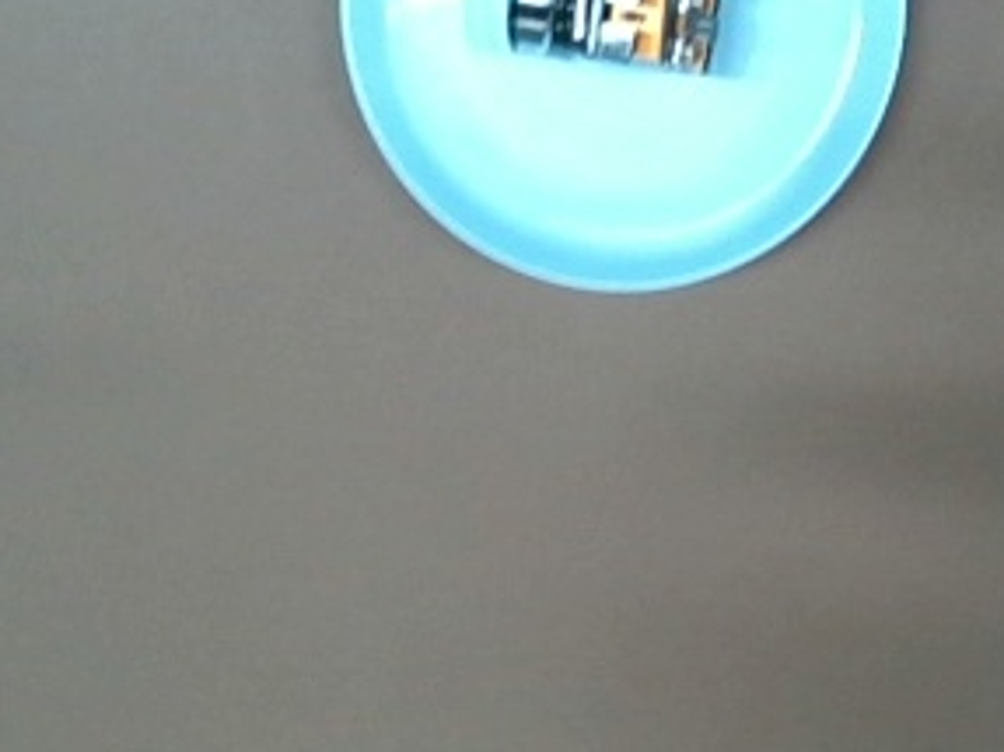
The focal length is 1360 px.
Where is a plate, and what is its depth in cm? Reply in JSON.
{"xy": [463, 162], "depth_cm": 46.8}
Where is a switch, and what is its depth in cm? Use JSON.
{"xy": [620, 15], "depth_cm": 42.7}
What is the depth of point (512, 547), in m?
0.50
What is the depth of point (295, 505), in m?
0.51
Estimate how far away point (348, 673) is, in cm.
51.8
